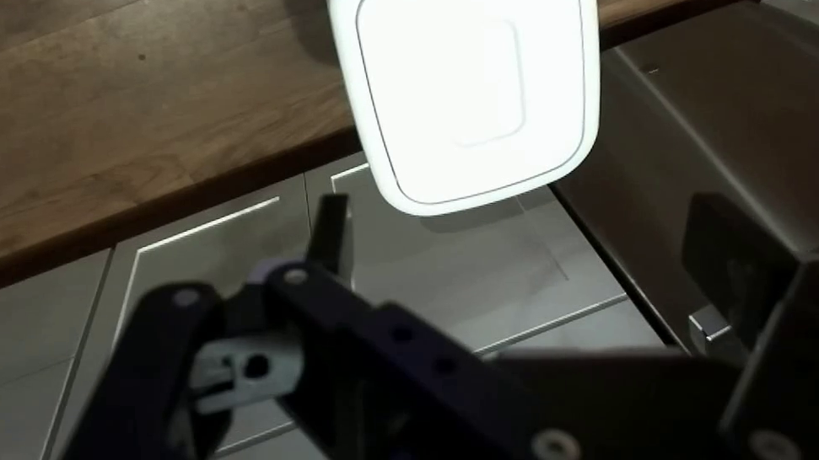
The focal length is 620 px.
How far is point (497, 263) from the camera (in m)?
0.95
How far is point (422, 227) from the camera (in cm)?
107.2
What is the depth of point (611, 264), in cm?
89.3
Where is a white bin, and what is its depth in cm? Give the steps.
Location: (465, 8)
Opposite edges: (338, 52), (597, 29)
Size in the image = √((597 − 338)² + (52 − 29)²) = 260 px
Real size ≈ 31.0 cm
Depth = focal length × real size ÷ size in the image = 620 × 31.0 ÷ 260 = 73.9 cm
